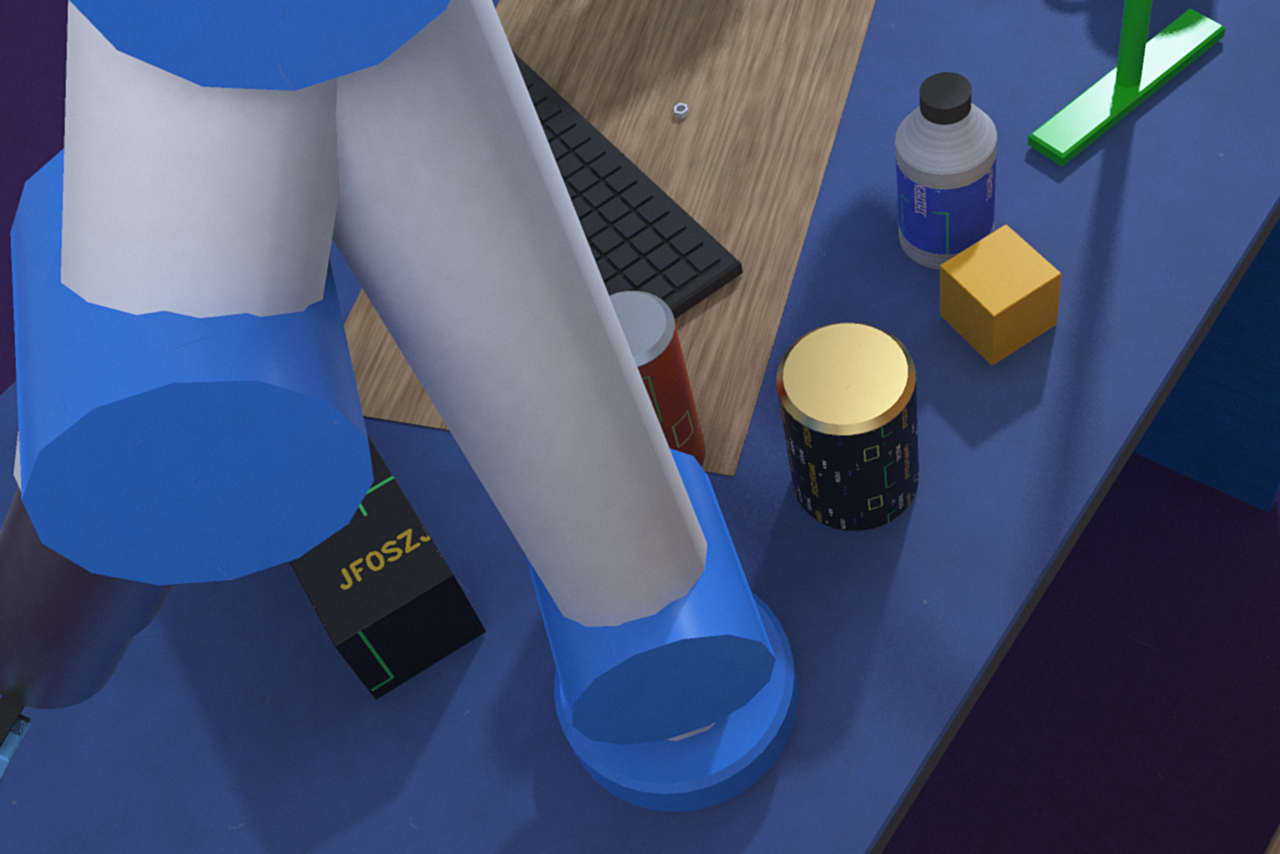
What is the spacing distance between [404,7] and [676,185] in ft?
2.265

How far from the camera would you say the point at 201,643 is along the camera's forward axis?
2.986ft

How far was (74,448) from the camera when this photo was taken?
414 mm

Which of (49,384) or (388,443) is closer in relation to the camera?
(49,384)

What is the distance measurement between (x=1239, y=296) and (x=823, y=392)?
839 millimetres

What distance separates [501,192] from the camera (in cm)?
45.4

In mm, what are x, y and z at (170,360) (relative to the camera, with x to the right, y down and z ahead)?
(-127, -18, 408)

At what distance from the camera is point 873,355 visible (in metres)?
0.809

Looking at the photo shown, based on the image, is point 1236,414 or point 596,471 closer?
point 596,471

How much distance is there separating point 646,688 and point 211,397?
1.084 ft

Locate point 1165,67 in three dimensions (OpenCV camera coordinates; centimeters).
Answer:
(35.3, -24.1, 101.7)

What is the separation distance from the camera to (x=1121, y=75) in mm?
1006

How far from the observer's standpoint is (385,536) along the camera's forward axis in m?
0.841

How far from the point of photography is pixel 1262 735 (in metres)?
1.578

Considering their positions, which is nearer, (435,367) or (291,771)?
(435,367)

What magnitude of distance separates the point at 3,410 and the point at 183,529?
660mm

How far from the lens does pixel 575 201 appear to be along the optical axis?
3.391ft
